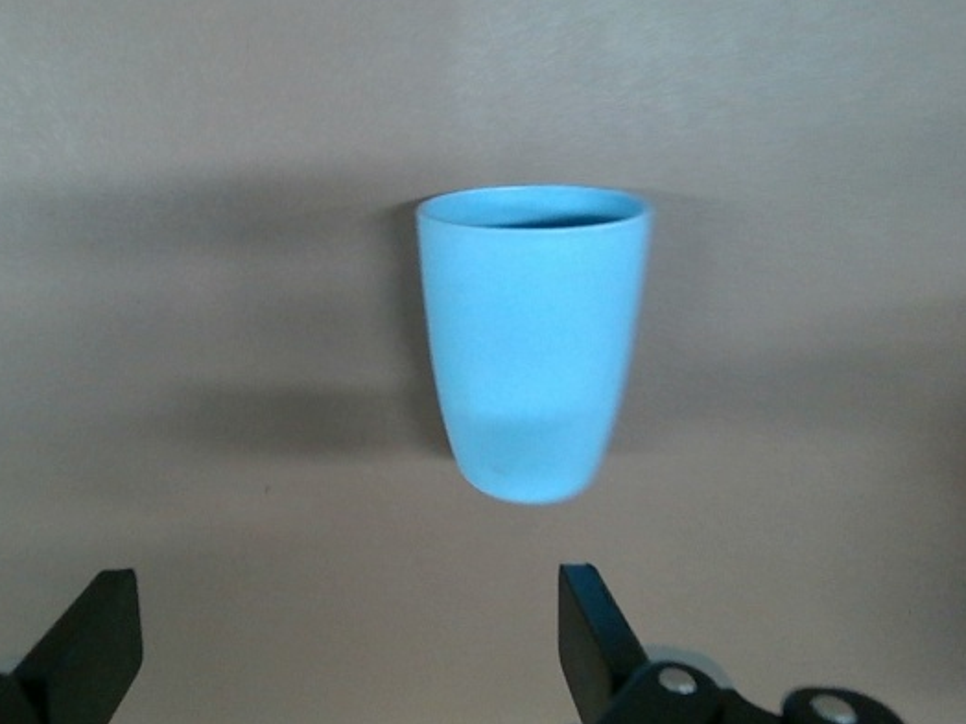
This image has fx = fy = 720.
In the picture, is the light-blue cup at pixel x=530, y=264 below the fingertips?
No
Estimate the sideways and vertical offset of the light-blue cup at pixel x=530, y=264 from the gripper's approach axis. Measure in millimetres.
Right by 53 millimetres, then up by 70 millimetres
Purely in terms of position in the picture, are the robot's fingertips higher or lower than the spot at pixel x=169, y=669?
Higher
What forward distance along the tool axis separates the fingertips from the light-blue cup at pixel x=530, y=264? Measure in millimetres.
~69 millimetres
